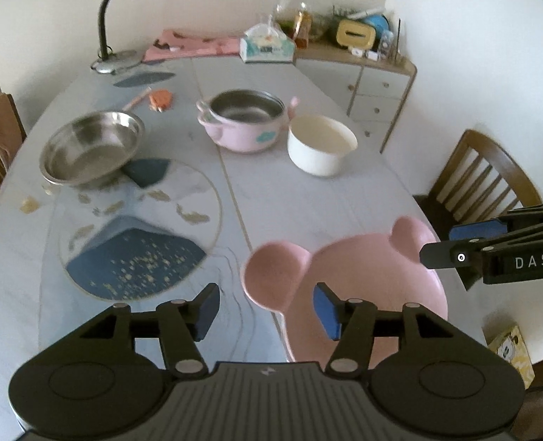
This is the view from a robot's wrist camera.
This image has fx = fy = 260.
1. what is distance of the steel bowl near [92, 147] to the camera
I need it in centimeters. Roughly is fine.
39 centimeters
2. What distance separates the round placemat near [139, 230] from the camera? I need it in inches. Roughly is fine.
12 inches
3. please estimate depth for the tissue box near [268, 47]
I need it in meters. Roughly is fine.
0.69 meters
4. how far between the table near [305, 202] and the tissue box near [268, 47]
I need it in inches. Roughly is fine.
24 inches
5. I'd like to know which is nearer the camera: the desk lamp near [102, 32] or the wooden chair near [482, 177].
The desk lamp
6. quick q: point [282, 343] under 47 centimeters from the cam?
Yes
